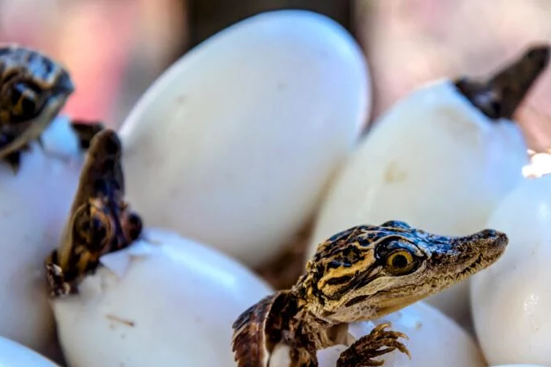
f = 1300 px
- Please tell me the depth of the white egg at (247,133) as seen from the camera. Report lengths in cm. Tell me briefly.
- The camera is 32.3cm from the white egg at (247,133).
- Compute the depth of the small crocodile emerging from egg at (347,299) in camera coordinates. Report lengths in cm. Tell me briefly.
- 24.8cm from the camera.
- Is pixel (43,74) less than 20cm away from where the picture was taken?
- No
- Does pixel (509,85) fall at a range of less than 70cm from the camera?
- Yes
- If I drew a straight line from the small crocodile emerging from egg at (347,299) to the white egg at (247,133), how long would it be (cm)? Tell me briefly.
- Close to 8.9cm.
- How far does the camera sit from pixel (467,166) (cm)? Tell me briefly.
- I'd say 30.8cm.
- Need depth of pixel (365,183) from the camera. Report lengths in cm. Tell me briefly.
- Depth: 31.5cm.
- I'm wondering how far pixel (467,166) is from pixel (509,85). Report lengths in cm. Tell me briefly.
- Around 2.9cm.
